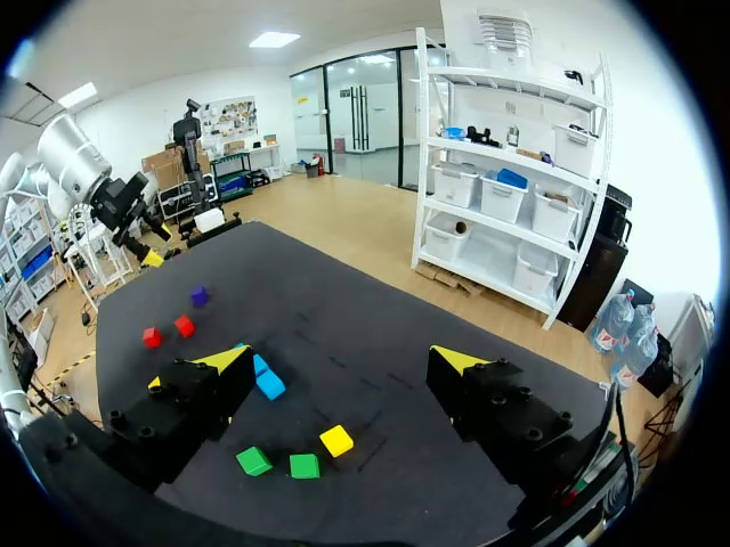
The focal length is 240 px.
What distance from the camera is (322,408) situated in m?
0.297

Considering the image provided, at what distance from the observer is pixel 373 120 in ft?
10.417

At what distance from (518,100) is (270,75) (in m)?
4.152

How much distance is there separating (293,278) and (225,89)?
13.679 feet

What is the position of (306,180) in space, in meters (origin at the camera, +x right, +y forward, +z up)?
(-0.743, 3.956, 1.469)

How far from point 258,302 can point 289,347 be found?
0.473 feet

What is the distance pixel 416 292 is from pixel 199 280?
1.345m

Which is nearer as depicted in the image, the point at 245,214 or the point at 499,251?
the point at 499,251

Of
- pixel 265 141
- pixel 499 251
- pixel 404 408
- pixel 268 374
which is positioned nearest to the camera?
pixel 404 408

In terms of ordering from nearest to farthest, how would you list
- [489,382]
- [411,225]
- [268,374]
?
[489,382] < [268,374] < [411,225]

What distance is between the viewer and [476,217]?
50.02 inches

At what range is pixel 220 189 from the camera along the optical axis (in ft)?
10.210

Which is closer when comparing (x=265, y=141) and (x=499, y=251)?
(x=499, y=251)

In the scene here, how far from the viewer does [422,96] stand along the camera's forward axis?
1130mm

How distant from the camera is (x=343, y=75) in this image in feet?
9.817

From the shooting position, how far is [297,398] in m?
0.310

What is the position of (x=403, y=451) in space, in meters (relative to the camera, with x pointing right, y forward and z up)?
(0.069, 0.236, -0.240)

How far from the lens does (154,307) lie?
462mm

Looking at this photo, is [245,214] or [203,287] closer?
[203,287]

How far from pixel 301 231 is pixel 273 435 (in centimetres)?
222.4

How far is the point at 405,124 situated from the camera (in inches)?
113.33

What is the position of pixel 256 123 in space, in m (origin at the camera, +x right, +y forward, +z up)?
(-1.645, 3.503, 2.510)

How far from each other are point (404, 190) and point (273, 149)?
2.535 metres
